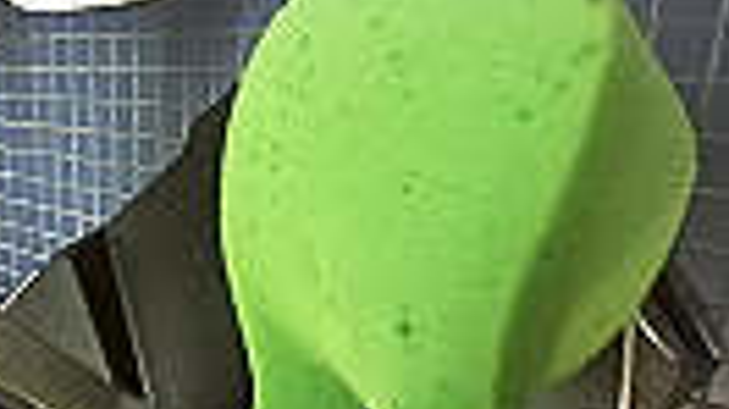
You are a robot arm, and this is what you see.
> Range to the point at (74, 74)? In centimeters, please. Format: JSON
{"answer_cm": 81.1}
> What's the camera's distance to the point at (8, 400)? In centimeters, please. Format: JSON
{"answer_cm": 23.8}
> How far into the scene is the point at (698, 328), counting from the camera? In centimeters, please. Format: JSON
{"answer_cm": 29.6}
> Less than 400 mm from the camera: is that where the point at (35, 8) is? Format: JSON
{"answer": false}
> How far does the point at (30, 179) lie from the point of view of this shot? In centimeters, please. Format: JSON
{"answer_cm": 90.6}
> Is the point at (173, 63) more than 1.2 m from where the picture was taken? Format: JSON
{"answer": false}
